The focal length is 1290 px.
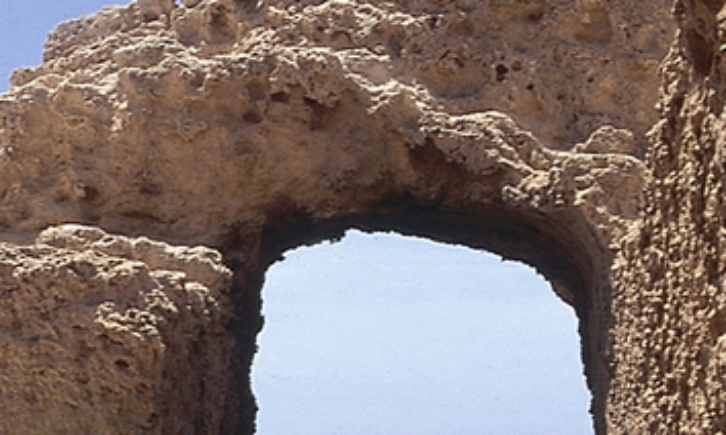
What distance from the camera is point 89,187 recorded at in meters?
7.23

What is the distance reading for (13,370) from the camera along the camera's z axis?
5.44m

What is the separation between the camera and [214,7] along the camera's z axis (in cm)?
828

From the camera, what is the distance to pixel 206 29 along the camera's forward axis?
326 inches

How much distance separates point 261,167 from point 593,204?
1912mm

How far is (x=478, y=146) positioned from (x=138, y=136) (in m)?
1.91

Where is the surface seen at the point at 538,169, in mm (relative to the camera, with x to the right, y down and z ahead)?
(979, -267, 7208)

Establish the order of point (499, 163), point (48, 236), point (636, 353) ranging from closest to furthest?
point (636, 353) < point (48, 236) < point (499, 163)

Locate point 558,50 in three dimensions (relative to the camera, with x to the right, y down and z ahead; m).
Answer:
(1.17, -0.99, 7.73)

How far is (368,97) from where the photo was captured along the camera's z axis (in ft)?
24.3

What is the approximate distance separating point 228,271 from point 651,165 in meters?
2.68

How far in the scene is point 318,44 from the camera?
780 centimetres

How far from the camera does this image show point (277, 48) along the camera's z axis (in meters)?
7.61

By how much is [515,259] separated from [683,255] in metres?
4.83

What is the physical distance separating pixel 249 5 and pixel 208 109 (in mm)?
1154

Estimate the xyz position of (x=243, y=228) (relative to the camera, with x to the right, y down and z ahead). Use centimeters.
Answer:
(-69, 7, 747)

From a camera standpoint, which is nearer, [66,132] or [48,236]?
[48,236]

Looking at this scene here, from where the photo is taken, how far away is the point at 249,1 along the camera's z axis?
8.31m

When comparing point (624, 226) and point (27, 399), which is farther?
point (624, 226)

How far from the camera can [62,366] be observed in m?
5.41

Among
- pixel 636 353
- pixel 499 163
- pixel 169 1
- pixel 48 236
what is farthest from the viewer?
pixel 169 1

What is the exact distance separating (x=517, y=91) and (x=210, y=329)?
2.52 meters
